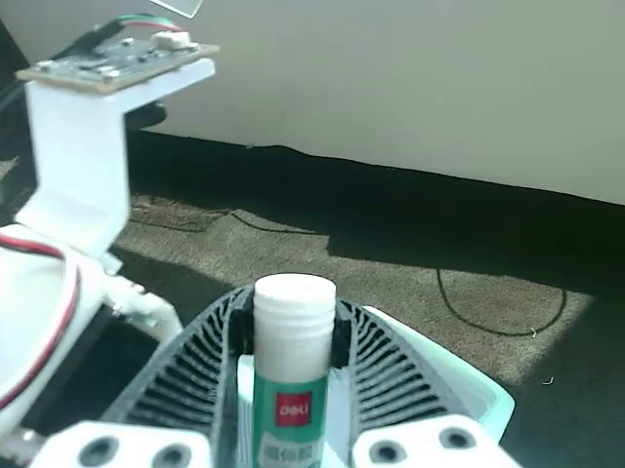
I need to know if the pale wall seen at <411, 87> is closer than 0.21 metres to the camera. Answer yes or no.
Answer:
No
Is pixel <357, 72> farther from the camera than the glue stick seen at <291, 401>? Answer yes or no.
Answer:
Yes
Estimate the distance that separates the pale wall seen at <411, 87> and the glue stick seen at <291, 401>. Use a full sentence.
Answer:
Measured in 3D, the distance from the pale wall seen at <411, 87> to the glue stick seen at <291, 401> is 0.366 metres.
